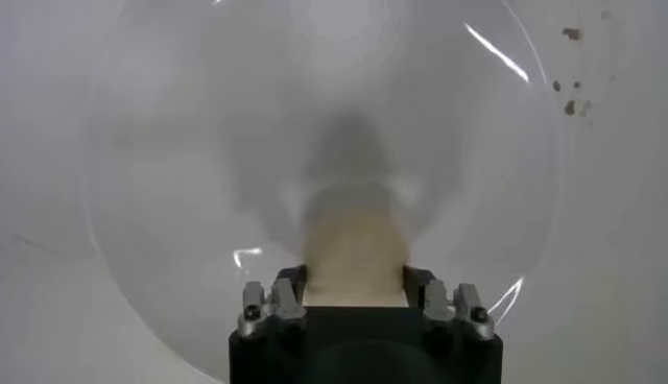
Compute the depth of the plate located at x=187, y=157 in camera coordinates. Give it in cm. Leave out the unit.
22.5
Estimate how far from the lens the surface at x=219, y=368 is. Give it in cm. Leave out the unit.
22.7
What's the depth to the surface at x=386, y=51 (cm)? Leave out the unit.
23.6
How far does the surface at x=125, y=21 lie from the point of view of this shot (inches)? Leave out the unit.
8.4
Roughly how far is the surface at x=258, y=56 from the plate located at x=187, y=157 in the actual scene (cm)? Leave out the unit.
8.1
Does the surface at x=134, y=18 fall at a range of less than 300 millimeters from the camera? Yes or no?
yes
